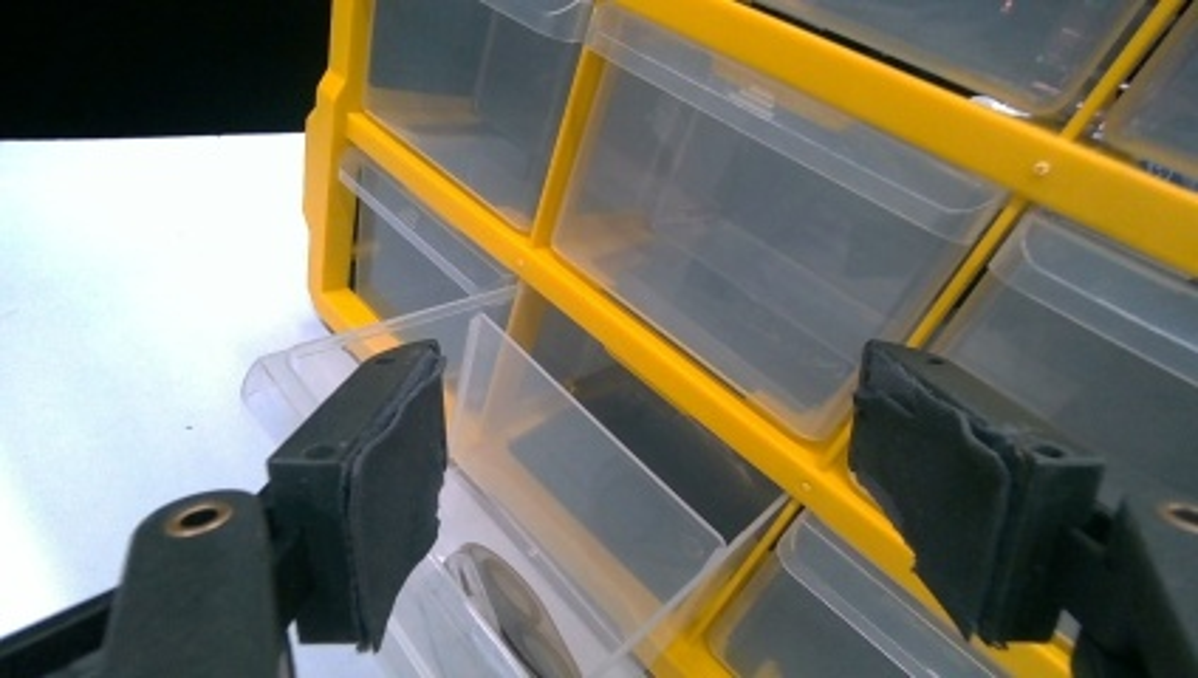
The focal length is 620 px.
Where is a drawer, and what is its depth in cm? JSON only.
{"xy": [772, 227], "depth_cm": 16.4}
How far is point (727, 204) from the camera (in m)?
0.171
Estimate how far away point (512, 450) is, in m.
0.226
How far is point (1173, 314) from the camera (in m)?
0.113
